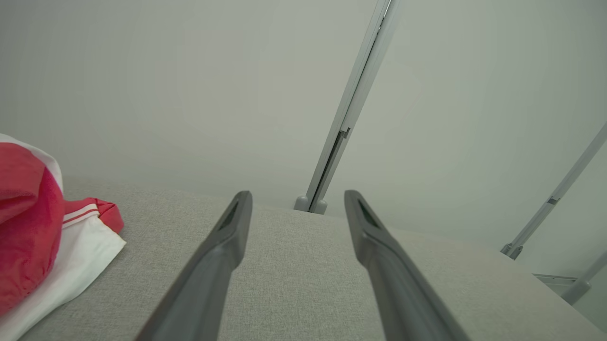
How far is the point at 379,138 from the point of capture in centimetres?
74.7

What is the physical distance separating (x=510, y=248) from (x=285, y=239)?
4.088 feet

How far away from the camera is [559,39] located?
0.68 metres

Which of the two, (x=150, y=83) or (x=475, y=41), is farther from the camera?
(x=475, y=41)

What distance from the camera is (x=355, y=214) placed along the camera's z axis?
0.09 meters

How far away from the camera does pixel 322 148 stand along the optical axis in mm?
739

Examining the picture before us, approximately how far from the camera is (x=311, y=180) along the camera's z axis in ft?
2.58

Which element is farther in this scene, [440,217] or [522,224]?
[522,224]

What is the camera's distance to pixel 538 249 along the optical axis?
109.6cm

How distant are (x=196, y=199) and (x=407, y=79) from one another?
2.119 ft

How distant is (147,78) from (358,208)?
69.4cm

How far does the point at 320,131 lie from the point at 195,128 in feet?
1.18

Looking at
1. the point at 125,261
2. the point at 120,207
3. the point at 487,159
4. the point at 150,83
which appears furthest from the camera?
the point at 487,159

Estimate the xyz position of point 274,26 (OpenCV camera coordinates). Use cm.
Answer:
(-7.4, -38.3, 57.1)

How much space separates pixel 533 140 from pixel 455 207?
14.35 inches

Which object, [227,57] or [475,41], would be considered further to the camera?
[475,41]

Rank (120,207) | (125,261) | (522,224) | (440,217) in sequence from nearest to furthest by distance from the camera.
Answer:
(125,261)
(120,207)
(440,217)
(522,224)

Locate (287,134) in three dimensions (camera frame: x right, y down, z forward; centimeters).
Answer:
(-5.1, -13.9, 70.0)

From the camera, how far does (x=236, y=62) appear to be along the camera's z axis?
0.59 metres

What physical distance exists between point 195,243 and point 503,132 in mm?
1005

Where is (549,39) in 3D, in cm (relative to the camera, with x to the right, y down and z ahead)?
(75.4, -43.9, 67.2)

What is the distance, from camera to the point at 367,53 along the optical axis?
2.083 feet

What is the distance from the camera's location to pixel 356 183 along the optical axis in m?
0.81
